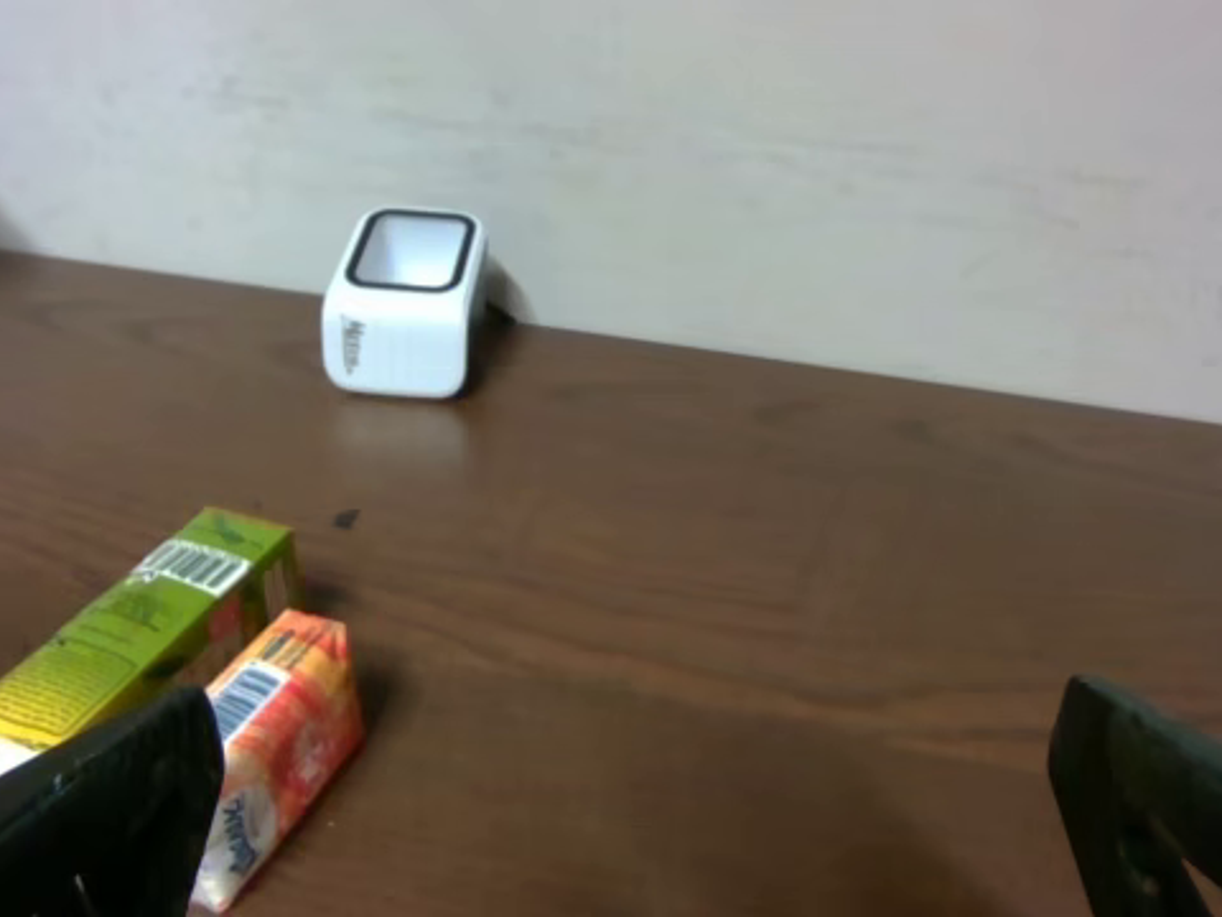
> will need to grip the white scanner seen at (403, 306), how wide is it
9.1 cm
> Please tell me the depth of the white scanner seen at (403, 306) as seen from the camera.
48.4 cm
